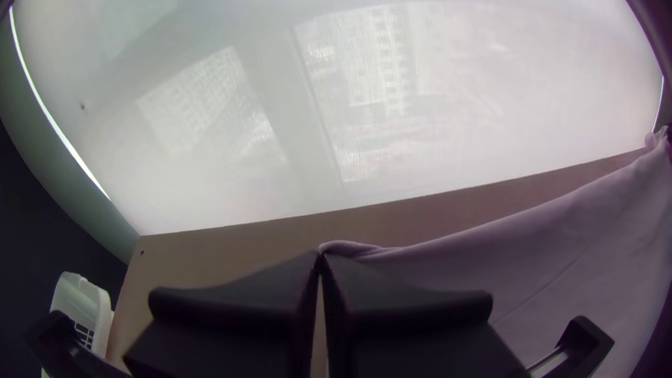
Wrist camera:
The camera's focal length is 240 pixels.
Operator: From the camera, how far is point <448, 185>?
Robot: The camera is 0.429 metres from point <448, 185>.
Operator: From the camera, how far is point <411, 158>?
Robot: The camera is 0.402 metres from point <411, 158>.
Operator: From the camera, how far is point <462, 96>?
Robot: The camera is 0.318 metres from point <462, 96>.
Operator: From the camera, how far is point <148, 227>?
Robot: The camera is 0.572 metres from point <148, 227>.
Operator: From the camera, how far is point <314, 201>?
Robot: The camera is 0.475 metres from point <314, 201>.
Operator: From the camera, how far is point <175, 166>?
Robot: The camera is 0.427 metres from point <175, 166>.
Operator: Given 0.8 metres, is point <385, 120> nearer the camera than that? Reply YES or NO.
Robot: YES.
